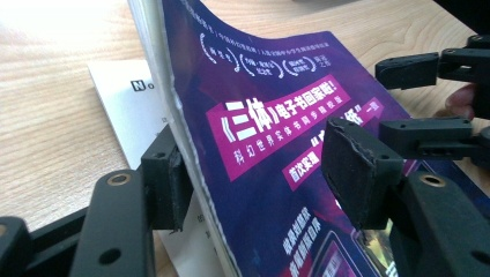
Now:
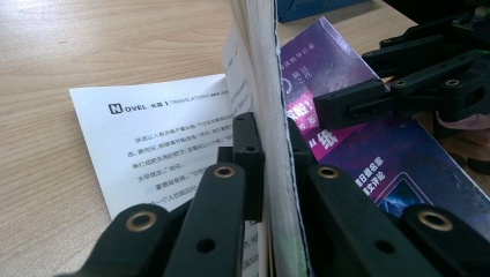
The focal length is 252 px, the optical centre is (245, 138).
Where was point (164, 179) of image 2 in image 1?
hidden
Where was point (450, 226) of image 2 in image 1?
on the gripper
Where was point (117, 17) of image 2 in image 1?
out of view
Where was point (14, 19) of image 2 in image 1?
out of view
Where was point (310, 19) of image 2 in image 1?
out of view
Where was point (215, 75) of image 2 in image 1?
hidden
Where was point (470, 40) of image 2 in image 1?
out of view
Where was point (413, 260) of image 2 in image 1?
on the gripper
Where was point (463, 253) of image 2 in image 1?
on the gripper
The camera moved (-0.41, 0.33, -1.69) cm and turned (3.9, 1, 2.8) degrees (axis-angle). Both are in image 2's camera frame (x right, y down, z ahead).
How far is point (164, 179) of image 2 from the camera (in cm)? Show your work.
Match in image 1: hidden, so can't triangulate
Estimated depth ≈ 12.6 cm
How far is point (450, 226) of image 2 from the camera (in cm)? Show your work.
Match in image 1: it moves with the camera, so can't triangulate
Estimated depth ≈ 5.5 cm
